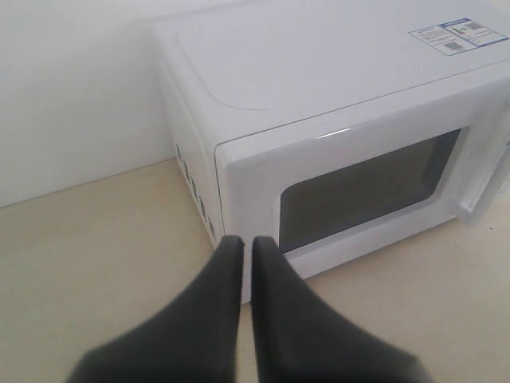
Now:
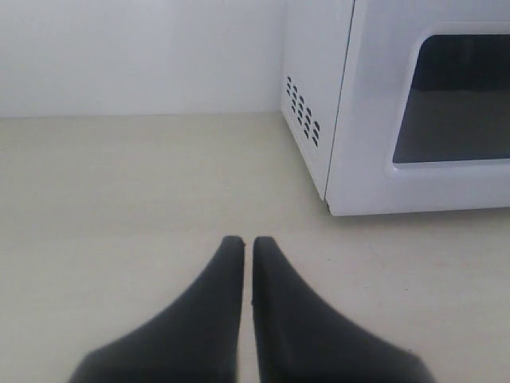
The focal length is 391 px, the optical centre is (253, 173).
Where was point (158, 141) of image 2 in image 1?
[63, 236]
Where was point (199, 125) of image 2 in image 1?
[101, 199]
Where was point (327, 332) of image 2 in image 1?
on the gripper
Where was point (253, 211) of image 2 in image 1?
hidden
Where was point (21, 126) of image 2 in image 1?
out of view
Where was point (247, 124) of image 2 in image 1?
[148, 186]
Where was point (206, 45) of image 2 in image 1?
[84, 126]
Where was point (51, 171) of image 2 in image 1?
out of view
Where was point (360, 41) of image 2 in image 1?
[226, 210]
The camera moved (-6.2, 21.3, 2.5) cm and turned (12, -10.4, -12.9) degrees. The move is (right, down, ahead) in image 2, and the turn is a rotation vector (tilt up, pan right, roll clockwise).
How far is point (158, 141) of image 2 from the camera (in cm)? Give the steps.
Match in image 1: (63, 236)
Lens distortion: small
With the camera's turn undone = (63, 236) rotated by (-12, 10.4, 12.9) degrees = (120, 280)
Disparity in y = 280 - 141 = 139 px
Pixels from centre = 280 - 173 = 107 px
Depth = (focal length × move down - pixels from centre × move ahead) / disparity = (391 × 21.3 - 107 × 2.5) / 139 = (8328.3 - 267.5) / 139 = 8060.8 / 139 = 58.0 cm
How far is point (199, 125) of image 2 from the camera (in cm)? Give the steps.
Match in image 1: (101, 199)
Lens distortion: small
With the camera's turn undone = (101, 199) rotated by (-12, 10.4, 12.9) degrees = (164, 253)
Disparity in y = 253 - 125 = 128 px
Pixels from centre = 253 - 173 = 80 px
Depth = (focal length × move down - pixels from centre × move ahead) / disparity = (391 × 21.3 - 80 × 2.5) / 128 = (8328.3 - 200) / 128 = 8128.3 / 128 = 63.5 cm
